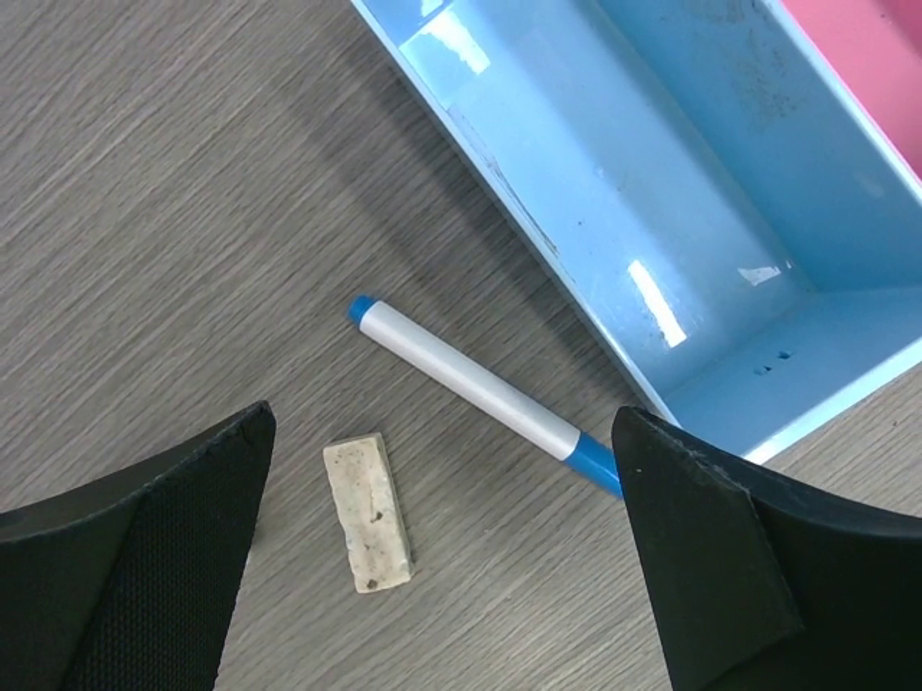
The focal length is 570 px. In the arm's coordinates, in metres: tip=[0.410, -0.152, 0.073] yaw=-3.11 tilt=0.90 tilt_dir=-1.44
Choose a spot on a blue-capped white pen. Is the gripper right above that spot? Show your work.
Blue-capped white pen: pixel (372, 315)
Going straight down, the gripper lands at: (468, 402)
Error right in the image: about -0.033 m
Error up in the image: about 0.030 m
Image right, in the arm's axes = (cos(yaw), sin(yaw)) = (cos(-3.11), sin(-3.11)) = (-1.000, -0.032)
Image up, in the arm's axes = (-sin(yaw), cos(yaw)) = (0.032, -1.000)
Move = error right * image right + error up * image up = -0.033 * (-1.000, -0.032) + 0.030 * (0.032, -1.000) = (0.034, -0.029) m
Goal = tip + move = (0.410, -0.152) + (0.034, -0.029) = (0.444, -0.181) m
Distance to move = sqrt(0.034^2 + (-0.029)^2) = 0.045 m
Lined up (within 0.02 m)? 0.045 >= 0.02, so no
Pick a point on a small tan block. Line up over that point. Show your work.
Small tan block: pixel (356, 461)
Going straight down, the gripper lands at: (468, 402)
Error right in the image: about -0.038 m
Error up in the image: about -0.021 m
Image right, in the arm's axes = (cos(yaw), sin(yaw)) = (cos(-3.11), sin(-3.11)) = (-1.000, -0.032)
Image up, in the arm's axes = (-sin(yaw), cos(yaw)) = (0.032, -1.000)
Move = error right * image right + error up * image up = -0.038 * (-1.000, -0.032) + (-0.021) * (0.032, -1.000) = (0.037, 0.022) m
Goal = tip + move = (0.410, -0.152) + (0.037, 0.022) = (0.447, -0.130) m
Distance to move = sqrt(0.037^2 + 0.022^2) = 0.043 m
Lined up to begin with (within 0.02 m)? 0.043 >= 0.02, so no
